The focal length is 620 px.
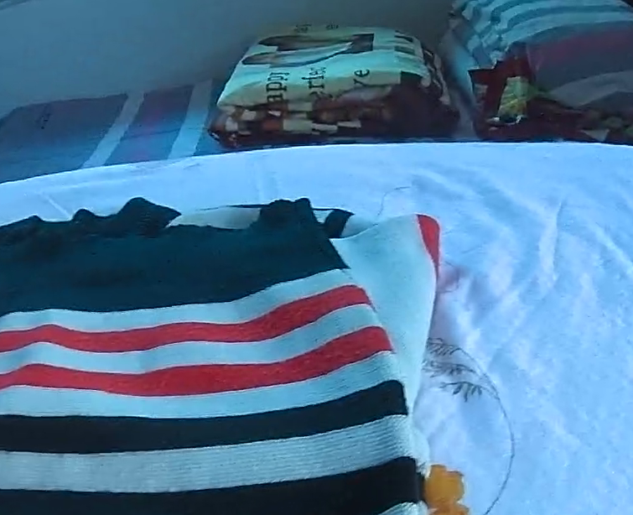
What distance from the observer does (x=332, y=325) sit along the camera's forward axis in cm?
27.9

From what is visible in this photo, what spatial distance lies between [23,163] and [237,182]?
1.169m

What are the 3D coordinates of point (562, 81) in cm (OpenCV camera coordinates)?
(53.0, -40.0, 125.2)

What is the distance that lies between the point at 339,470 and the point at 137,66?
1.828m

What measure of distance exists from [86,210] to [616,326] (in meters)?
0.348

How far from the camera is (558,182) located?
0.444 m

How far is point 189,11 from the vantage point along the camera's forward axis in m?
1.765

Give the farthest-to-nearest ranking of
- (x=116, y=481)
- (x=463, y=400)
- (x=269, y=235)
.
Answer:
(x=269, y=235)
(x=463, y=400)
(x=116, y=481)

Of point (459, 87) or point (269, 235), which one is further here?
point (459, 87)

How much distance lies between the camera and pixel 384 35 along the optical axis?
151.9 cm

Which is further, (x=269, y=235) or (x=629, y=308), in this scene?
(x=269, y=235)

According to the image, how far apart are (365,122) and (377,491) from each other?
1.137 meters

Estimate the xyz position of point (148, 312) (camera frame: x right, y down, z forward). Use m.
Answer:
(-0.085, 0.027, 0.310)

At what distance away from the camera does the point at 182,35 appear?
179.5 cm

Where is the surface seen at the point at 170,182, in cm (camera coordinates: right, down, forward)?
(-10.9, -6.0, 46.7)

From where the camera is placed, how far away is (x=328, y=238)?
1.161ft

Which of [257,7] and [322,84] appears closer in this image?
[322,84]

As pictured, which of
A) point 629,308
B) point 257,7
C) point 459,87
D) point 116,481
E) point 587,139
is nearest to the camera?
point 116,481

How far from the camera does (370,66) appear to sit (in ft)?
4.198

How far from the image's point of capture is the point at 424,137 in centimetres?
128.3

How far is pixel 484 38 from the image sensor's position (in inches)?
57.56

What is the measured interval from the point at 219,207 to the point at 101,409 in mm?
184

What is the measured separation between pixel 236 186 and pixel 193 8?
1.522 meters
